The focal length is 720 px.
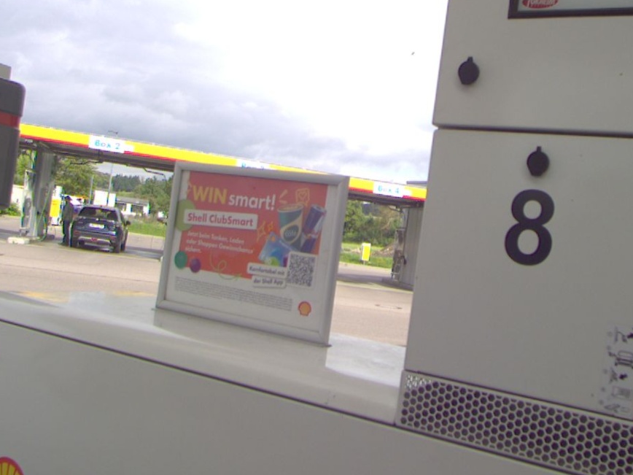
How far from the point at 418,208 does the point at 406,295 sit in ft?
17.4

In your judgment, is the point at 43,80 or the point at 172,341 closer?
the point at 43,80

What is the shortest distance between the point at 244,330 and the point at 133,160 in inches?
634

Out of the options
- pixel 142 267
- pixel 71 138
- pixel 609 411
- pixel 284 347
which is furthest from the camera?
pixel 71 138

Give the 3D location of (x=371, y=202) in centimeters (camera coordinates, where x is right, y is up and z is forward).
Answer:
(249, 148, 3202)

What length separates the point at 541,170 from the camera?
33.1m

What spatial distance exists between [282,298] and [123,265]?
19.9ft

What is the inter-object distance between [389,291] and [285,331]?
1283 cm

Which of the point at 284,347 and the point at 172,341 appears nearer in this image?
the point at 172,341

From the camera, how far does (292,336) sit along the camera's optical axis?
12.5m

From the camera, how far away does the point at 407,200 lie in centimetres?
3006

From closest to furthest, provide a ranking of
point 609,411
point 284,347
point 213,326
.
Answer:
point 609,411, point 284,347, point 213,326

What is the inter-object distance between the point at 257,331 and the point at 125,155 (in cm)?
1653

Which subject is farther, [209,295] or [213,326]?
[209,295]

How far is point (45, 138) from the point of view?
77.3 feet

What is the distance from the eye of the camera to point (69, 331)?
880cm

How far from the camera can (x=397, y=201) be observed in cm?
2877

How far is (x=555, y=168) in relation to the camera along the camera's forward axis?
103ft

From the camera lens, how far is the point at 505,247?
26702mm

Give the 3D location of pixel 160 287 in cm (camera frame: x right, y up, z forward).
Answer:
(-361, -112, 1680)

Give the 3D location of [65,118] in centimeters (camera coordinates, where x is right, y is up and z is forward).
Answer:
(-72, 33, 209)

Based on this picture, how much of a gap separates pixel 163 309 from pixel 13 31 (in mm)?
12037

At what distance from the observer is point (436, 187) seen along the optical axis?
3041 centimetres
